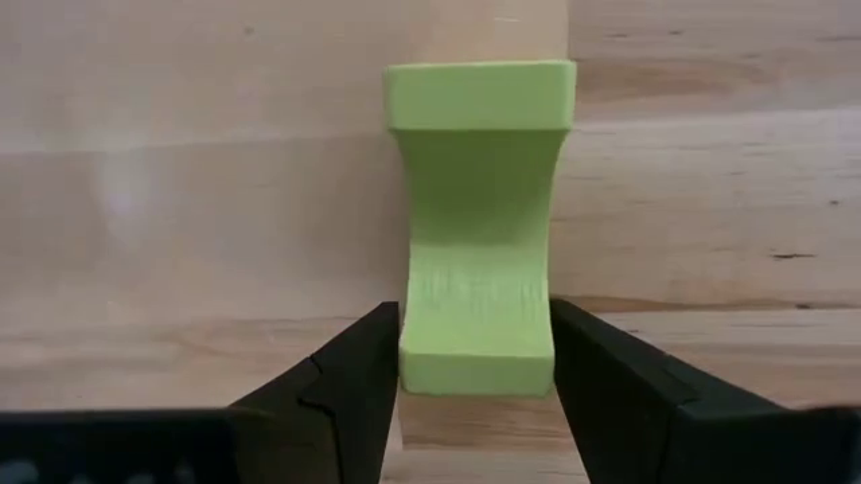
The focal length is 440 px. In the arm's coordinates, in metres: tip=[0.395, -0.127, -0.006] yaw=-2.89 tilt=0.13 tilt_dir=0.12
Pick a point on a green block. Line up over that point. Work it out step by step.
Green block: pixel (479, 269)
Going straight down, the gripper lands at: (481, 317)
Gap right in the picture ≈ 0.000 m
Gap up in the picture ≈ 0.019 m
Picture right, in the arm's axes = (cos(yaw), sin(yaw)) = (cos(-2.89), sin(-2.89)) = (-0.969, -0.249)
Picture up, in the arm's axes = (-sin(yaw), cos(yaw)) = (0.249, -0.969)
Move = gap right × picture right + gap up × picture up = 0.000 × (-0.969, -0.249) + 0.019 × (0.249, -0.969) = (0.005, -0.018) m
Target = tip + move = (0.395, -0.127) + (0.005, -0.018) = (0.400, -0.145) m
Distance to move = √(0.005² + (-0.018)²) = 0.019 m
Already lined up (within 0.02 m)? 0.019 < 0.02, so yes
